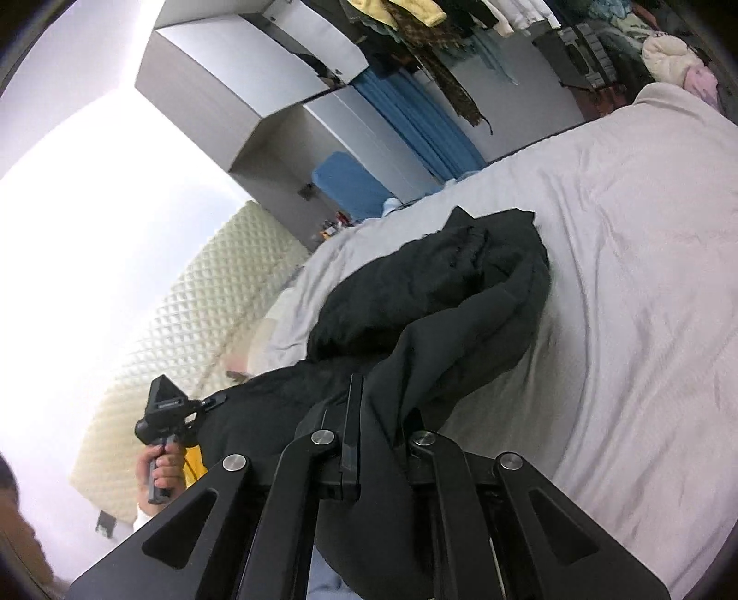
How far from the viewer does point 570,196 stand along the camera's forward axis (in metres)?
0.427

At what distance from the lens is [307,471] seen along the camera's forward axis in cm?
6.8

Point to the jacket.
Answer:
[443,304]

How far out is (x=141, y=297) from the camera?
102.0 centimetres

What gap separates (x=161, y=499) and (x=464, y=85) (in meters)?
2.545

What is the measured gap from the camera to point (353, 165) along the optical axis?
1.425 meters

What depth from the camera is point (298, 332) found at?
3.084ft

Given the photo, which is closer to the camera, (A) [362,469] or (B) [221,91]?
(A) [362,469]

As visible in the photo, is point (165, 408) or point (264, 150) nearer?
point (165, 408)

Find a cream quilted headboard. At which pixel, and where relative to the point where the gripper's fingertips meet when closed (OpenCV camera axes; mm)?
(185, 341), offset (-791, 107, 925)

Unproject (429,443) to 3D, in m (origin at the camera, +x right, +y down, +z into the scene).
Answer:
(0.020, 0.042, 0.080)

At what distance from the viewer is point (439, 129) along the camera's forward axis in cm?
180.7

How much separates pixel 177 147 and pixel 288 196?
0.809 m

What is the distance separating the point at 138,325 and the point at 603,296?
4.917 ft

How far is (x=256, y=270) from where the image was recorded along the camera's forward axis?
135.7 cm

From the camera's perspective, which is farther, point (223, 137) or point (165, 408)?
point (223, 137)

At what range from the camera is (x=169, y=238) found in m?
1.155

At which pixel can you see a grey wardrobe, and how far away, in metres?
(258, 87), 1.061 metres

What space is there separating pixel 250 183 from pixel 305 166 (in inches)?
14.60

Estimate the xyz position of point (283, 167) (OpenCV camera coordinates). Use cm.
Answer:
(-54.2, -92.6, 164.5)

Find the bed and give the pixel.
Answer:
(646,277)
